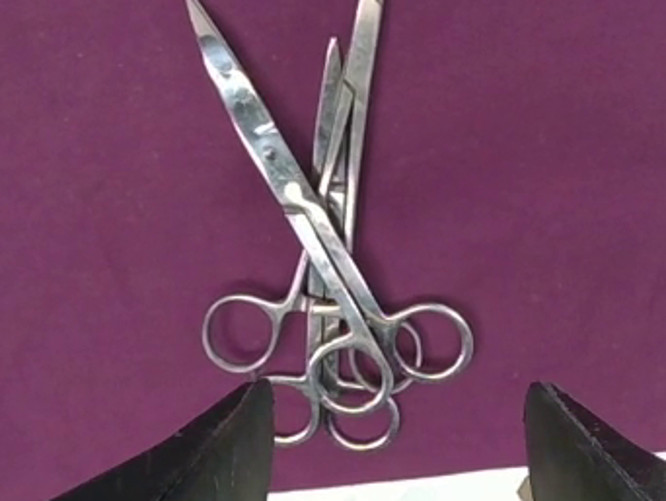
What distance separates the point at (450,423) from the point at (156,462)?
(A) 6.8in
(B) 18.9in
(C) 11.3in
(A) 6.8in
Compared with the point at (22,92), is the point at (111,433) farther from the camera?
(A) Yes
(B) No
(A) Yes
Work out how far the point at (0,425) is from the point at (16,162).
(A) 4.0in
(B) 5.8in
(A) 4.0in
